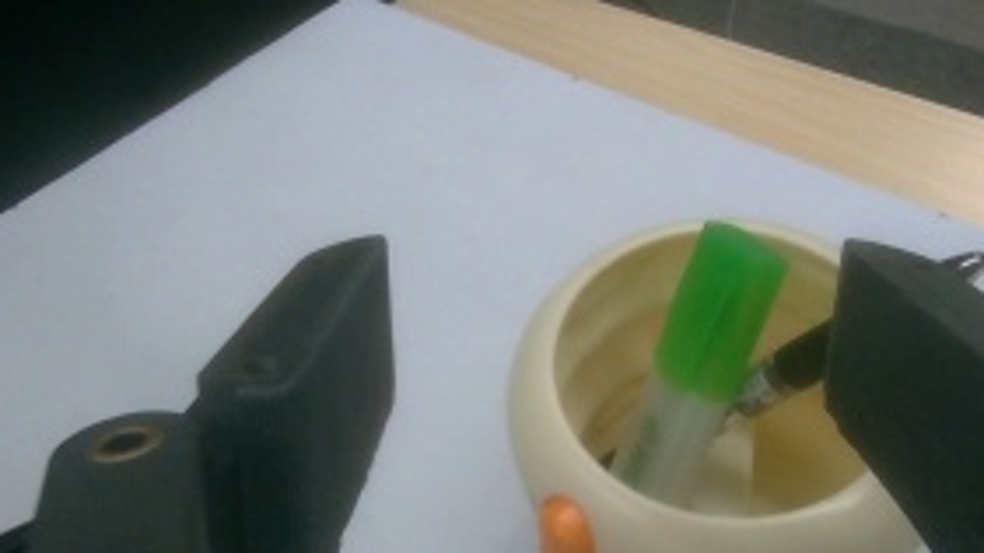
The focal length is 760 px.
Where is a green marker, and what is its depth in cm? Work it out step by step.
Location: (709, 344)
Edges: (657, 347), (742, 379)
Size in pixels = √((742 - 657)² + (379 - 347)²) = 91 px
Real size ≈ 2.2 cm
Depth = focal length · real size / size in pixels = 760 · 2.2 / 91 = 18.4 cm
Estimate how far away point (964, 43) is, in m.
1.51
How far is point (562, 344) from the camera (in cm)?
18.7
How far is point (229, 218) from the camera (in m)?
0.38
